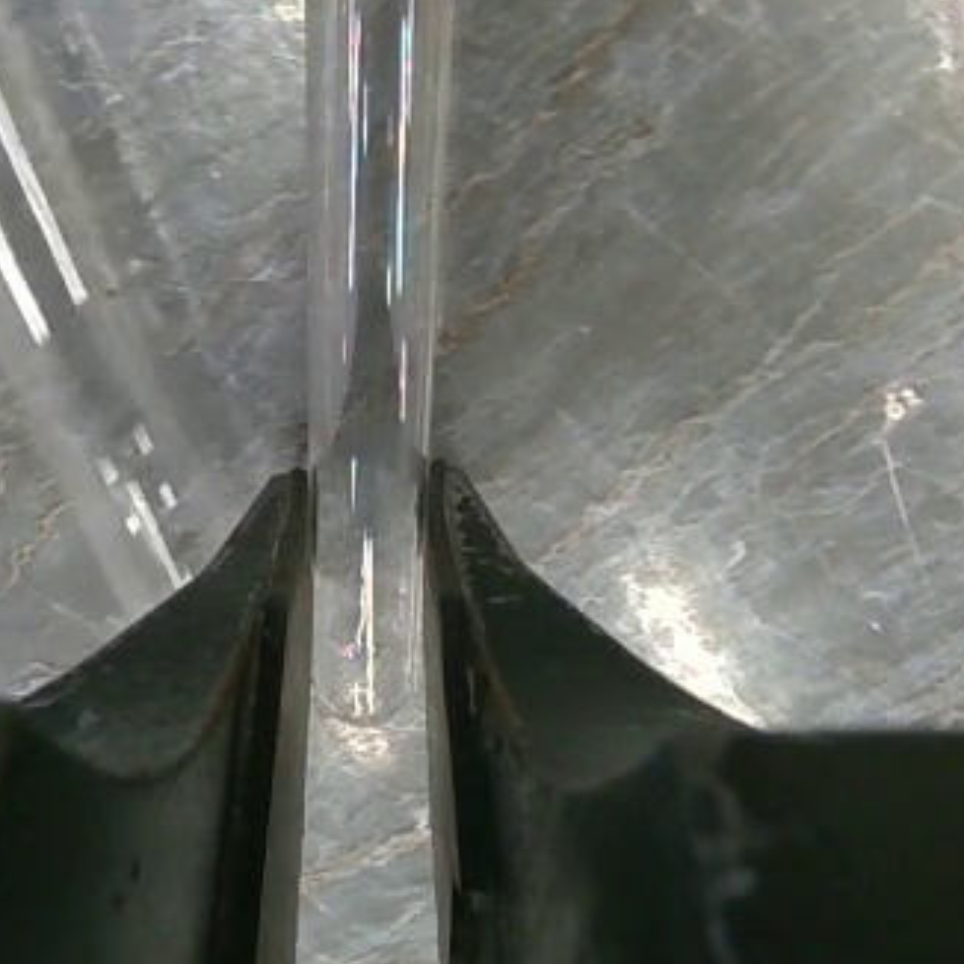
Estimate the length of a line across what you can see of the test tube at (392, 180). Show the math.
True size ≈ 1.5 cm
Endpoints: (314, 180), (442, 180)
Size in the image = 442 - 314 = 128 px
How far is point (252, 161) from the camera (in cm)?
13.5
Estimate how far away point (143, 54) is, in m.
0.130
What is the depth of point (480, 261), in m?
0.138
